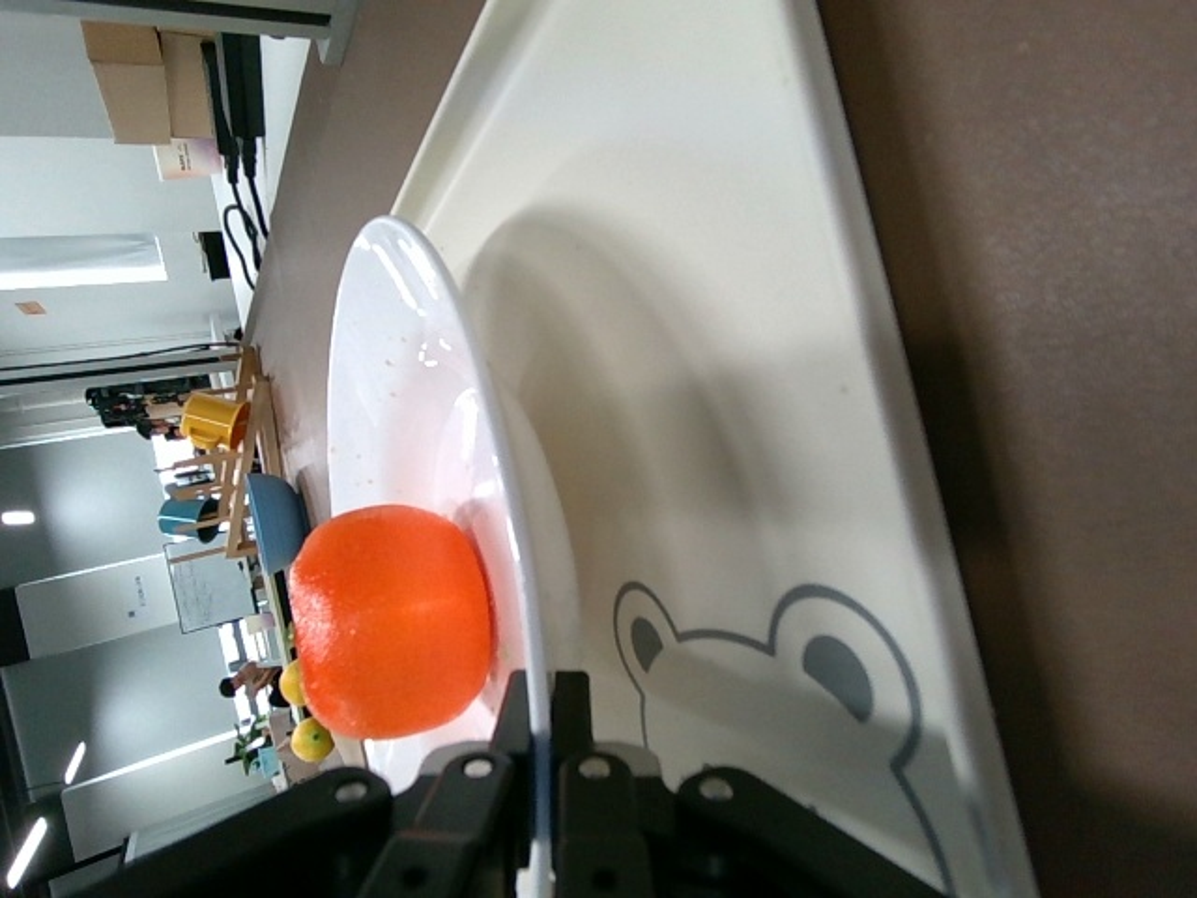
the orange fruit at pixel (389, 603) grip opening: 2.1 inches
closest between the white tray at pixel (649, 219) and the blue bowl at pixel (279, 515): The white tray
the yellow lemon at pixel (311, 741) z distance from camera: 43.8 inches
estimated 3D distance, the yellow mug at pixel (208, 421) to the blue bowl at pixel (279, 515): 7.9 inches
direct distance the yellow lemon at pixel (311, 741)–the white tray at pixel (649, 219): 46.1 inches
